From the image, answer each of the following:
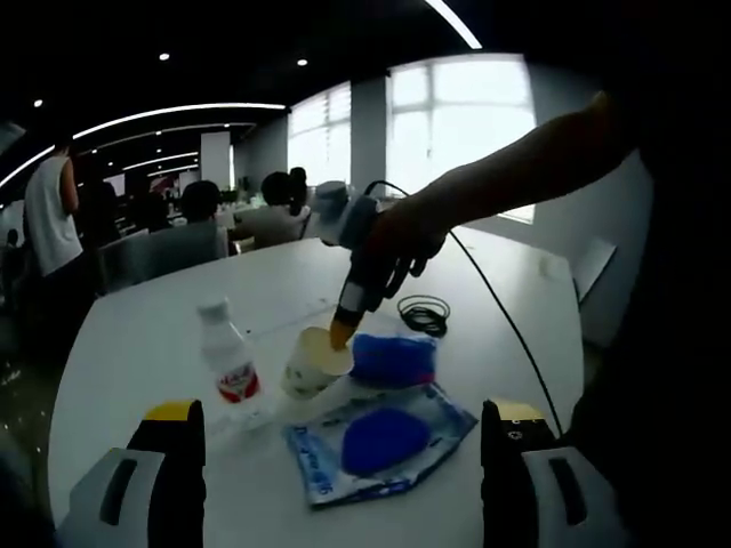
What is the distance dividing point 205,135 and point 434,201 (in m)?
5.767

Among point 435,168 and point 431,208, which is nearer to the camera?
point 431,208

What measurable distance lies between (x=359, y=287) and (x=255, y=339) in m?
0.310

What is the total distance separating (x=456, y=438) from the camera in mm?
243

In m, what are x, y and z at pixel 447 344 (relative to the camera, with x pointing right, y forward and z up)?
(0.168, 0.415, -0.100)

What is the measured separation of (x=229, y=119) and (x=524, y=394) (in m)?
5.617

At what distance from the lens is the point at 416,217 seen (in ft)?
0.686

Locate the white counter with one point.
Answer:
(149, 331)

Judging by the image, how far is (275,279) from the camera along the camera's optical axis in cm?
69.1

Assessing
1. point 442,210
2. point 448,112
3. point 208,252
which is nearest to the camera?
point 442,210

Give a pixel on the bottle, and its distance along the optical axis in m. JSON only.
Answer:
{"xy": [230, 363], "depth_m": 0.218}

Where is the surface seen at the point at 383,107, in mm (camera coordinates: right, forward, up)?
(326, 2276, 2174)

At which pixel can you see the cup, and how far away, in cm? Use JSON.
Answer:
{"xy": [313, 363], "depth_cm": 25.3}

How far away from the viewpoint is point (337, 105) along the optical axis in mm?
2773

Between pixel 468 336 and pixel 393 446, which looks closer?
pixel 393 446

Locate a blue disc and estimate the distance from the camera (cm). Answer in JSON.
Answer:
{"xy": [380, 440], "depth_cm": 25.3}

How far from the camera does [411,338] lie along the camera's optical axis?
0.378 m

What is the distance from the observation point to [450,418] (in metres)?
0.270

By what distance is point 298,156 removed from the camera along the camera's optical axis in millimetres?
3761

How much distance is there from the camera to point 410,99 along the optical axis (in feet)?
6.702

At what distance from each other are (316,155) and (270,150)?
4.984 feet
